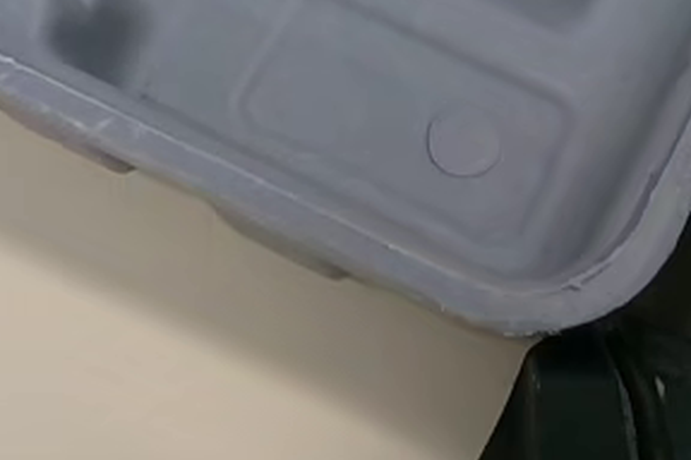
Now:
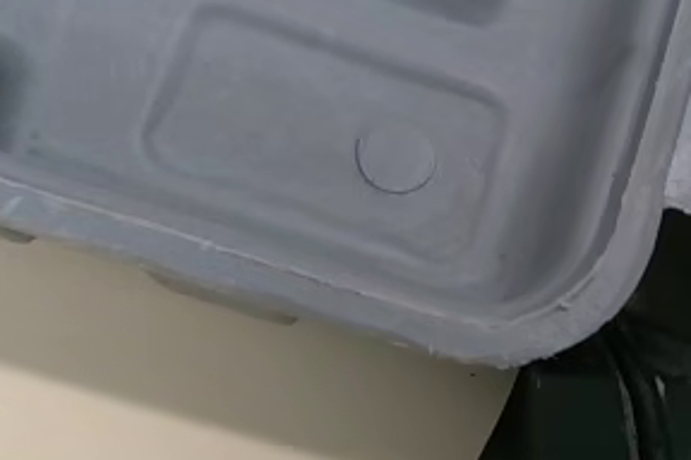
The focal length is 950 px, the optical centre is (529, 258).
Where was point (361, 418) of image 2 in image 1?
[392, 383]
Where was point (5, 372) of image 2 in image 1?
[88, 290]
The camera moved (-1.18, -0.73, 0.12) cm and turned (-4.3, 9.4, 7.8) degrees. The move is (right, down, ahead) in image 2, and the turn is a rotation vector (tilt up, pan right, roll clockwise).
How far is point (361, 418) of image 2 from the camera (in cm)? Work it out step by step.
Same point in image 1: (392, 383)
Lens distortion: small
Without the rotation = (392, 383) rotated by (4.3, -9.4, -7.8) degrees = (244, 343)
Disparity in x = 244 - 361 = -117 px
Pixels from centre = 244 - 529 = -285 px
Depth = (focal length * move right - pixels from centre * move ahead) / disparity = (950 * (-1.18) - (-285) * 0.12) / (-117) = (-1121 - (-34.2)) / (-117) = -1086.8 / (-117) = 9.3 cm
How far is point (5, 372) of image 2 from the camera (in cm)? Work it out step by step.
Same point in image 1: (88, 290)
Lens distortion: small
Without the rotation = (88, 290) rotated by (4.3, -9.4, -7.8) degrees = (-113, 295)
Disparity in x = -113 - 5 = -118 px
Pixels from centre = -113 - 529 = -642 px
Depth = (focal length * move right - pixels from centre * move ahead) / disparity = (950 * (-1.18) - (-642) * 0.12) / (-118) = (-1121 - (-77.04)) / (-118) = -1043.96 / (-118) = 8.8 cm
